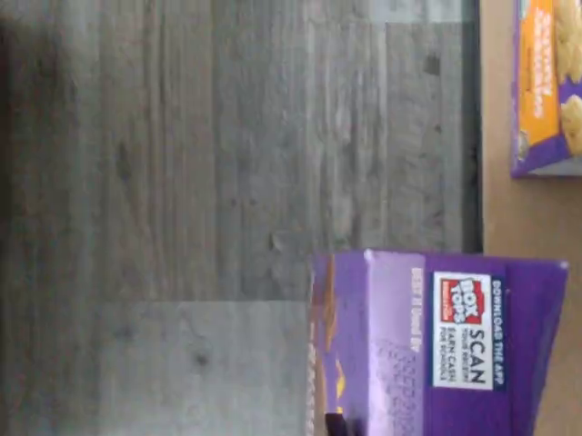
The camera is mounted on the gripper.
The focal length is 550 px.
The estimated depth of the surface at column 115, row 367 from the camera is 19.3 inches.
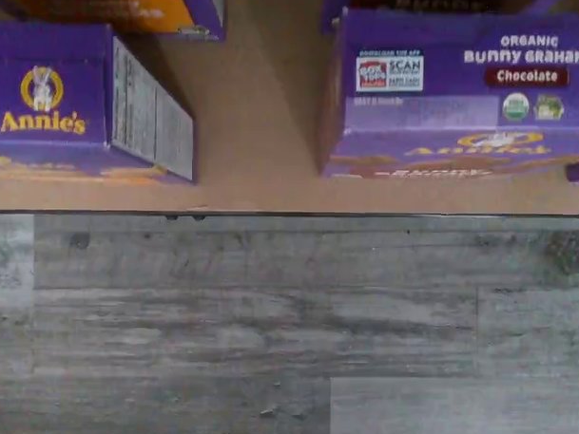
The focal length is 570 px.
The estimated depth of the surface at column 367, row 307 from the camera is 19.0 inches.
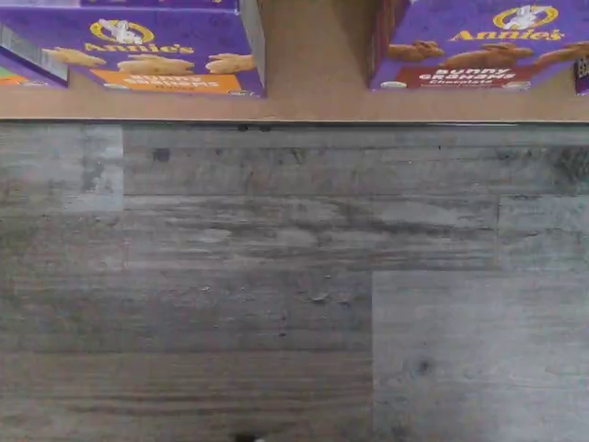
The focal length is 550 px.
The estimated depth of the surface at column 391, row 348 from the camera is 21.9 inches.
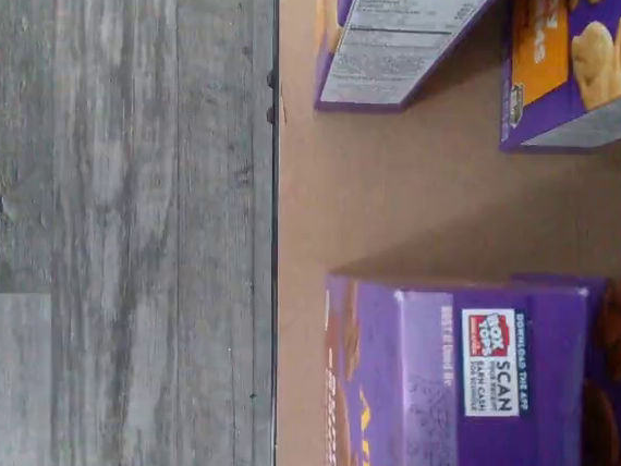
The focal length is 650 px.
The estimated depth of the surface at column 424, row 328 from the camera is 6.0 inches.
